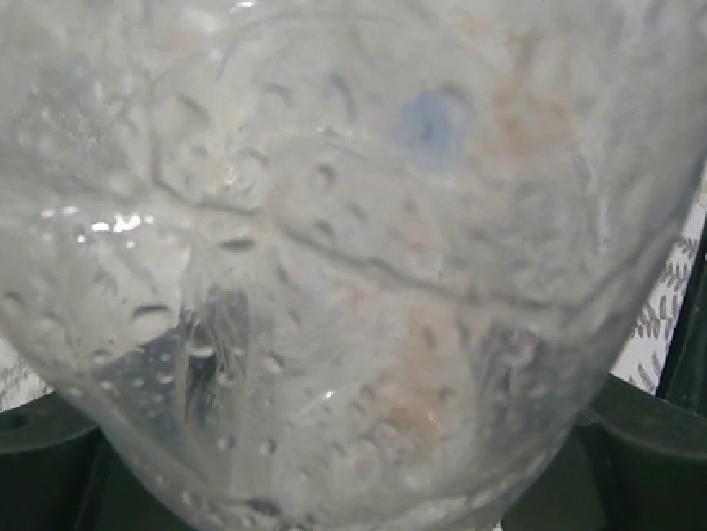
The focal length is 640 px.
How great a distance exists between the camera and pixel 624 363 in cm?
30.0

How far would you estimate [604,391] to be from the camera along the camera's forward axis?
9.2 centimetres

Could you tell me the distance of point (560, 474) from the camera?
8.5 cm

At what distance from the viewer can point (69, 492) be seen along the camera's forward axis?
7.0 centimetres

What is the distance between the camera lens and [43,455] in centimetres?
6.4

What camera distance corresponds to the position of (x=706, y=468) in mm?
53

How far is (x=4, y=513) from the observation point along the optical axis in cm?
5.8

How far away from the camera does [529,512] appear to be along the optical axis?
0.330ft

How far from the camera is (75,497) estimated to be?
0.072m
